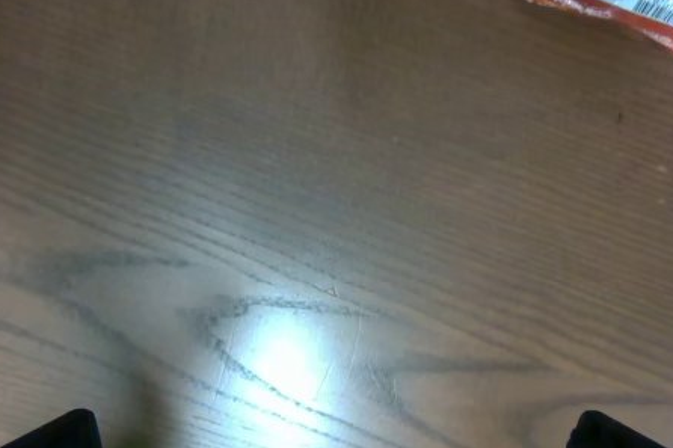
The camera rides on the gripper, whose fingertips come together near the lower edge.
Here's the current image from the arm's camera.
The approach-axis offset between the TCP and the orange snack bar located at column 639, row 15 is 18 centimeters.
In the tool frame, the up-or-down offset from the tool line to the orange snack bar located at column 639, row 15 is 8 centimeters up.
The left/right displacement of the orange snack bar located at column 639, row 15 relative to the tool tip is 14 centimeters right.
